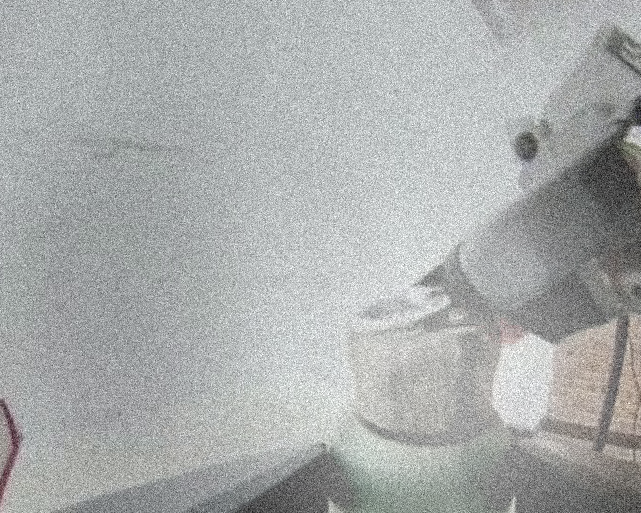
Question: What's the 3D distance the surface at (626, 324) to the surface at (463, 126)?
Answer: About 69.2 centimetres apart.

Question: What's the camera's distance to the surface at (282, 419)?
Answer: It's roughly 28.0 centimetres from the lens.

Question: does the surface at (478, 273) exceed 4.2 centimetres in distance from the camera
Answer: yes

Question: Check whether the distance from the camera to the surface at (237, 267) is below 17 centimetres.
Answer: no

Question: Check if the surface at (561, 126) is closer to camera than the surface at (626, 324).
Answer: yes

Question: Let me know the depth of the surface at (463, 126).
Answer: The camera is 72.6 centimetres from the surface at (463, 126).

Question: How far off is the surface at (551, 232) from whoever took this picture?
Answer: 5.6 centimetres from the camera.

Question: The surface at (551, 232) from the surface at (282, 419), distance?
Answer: Estimated: 30.5 centimetres.

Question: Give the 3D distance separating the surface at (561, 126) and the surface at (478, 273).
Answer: It's about 12.1 centimetres.

